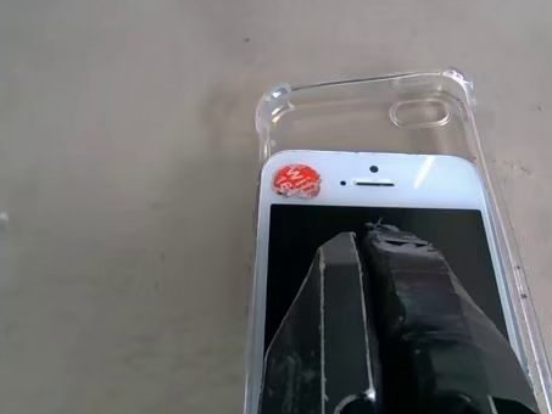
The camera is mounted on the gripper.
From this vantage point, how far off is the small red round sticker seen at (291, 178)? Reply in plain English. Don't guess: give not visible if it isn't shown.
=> The camera sees the small red round sticker seen at (291, 178) at a depth of 123 mm.
